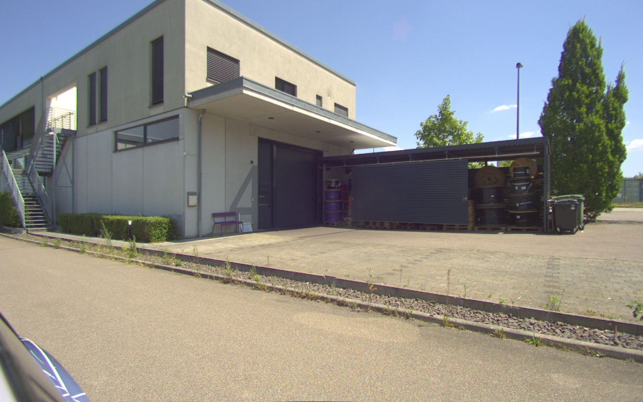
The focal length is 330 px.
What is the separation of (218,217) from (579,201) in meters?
13.5

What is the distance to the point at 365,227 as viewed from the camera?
58.0ft

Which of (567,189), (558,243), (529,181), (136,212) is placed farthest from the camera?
(567,189)

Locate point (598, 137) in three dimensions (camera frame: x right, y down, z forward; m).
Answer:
(12.42, -2.66, 14.74)

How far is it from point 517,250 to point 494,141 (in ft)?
20.6

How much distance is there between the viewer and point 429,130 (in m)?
23.1

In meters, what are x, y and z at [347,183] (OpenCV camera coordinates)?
(1.96, -1.03, 21.41)

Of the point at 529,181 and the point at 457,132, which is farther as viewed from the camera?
the point at 457,132

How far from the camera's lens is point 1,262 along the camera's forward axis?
30.2 ft

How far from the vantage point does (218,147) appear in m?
13.4

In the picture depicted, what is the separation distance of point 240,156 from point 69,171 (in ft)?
37.7

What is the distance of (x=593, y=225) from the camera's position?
14.0m

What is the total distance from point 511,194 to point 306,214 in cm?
1047

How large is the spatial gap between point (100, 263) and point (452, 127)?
20.9 meters

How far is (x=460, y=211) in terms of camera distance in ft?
46.5

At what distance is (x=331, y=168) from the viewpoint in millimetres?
20053

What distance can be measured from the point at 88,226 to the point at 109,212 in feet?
5.92

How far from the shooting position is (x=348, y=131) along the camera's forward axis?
52.3ft

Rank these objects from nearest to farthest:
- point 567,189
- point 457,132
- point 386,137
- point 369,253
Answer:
point 369,253, point 567,189, point 386,137, point 457,132

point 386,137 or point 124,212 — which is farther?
point 386,137

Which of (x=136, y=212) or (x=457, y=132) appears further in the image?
(x=457, y=132)

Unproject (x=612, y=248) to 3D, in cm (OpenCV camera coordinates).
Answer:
(760, 120, 858)

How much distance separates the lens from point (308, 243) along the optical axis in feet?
36.0
